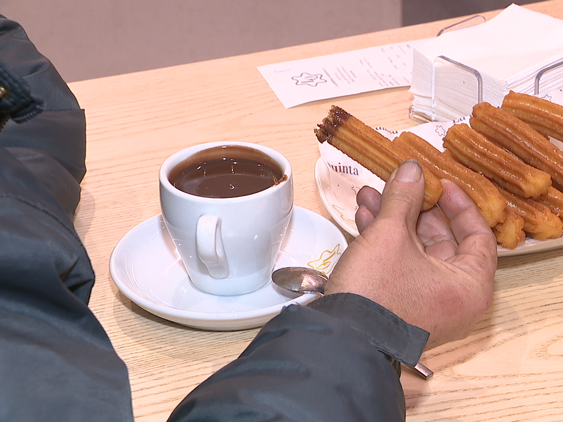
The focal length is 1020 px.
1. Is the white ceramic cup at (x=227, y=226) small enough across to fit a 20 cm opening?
Yes
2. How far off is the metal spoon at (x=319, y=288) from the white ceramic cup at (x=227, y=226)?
6.4 cm
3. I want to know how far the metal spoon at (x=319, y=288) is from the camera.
58.9 cm
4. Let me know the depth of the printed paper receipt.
85.7 cm
